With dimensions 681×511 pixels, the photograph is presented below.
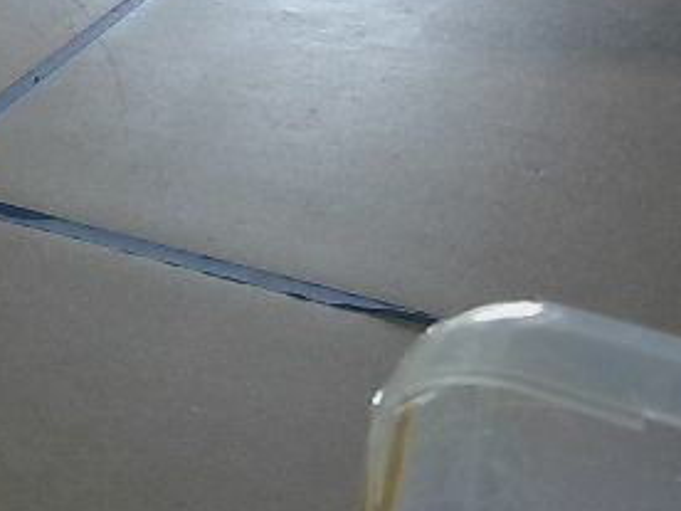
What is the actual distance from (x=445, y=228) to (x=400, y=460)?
286 mm

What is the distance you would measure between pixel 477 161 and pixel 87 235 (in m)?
0.18

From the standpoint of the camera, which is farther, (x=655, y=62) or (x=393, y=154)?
(x=655, y=62)

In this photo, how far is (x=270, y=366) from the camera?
1.261 ft

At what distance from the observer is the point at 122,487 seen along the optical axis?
0.33 metres

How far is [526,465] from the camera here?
250 millimetres

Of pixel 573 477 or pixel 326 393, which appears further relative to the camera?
pixel 326 393

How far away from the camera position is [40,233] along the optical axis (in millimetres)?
438

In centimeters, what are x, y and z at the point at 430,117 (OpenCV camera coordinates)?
(4.2, -6.5, 54.9)

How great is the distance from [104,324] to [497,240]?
159mm

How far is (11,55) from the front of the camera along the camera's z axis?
573 mm

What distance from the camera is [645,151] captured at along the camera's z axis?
0.54 m

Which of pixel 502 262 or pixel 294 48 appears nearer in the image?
pixel 502 262

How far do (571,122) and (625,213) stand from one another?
0.08 meters

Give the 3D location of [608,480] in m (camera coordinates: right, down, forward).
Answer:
(0.056, 0.047, 0.260)

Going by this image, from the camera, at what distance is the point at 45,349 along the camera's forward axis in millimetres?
380

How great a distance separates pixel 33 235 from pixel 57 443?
0.12 m

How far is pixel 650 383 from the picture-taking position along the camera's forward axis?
18.1 centimetres

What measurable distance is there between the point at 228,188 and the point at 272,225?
0.108ft

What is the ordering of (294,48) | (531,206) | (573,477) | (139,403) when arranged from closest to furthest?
(573,477)
(139,403)
(531,206)
(294,48)

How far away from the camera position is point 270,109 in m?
0.54

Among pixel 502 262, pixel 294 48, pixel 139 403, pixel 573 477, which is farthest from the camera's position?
pixel 294 48

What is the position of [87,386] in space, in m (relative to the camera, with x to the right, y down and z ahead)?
(-0.081, 0.042, 0.367)
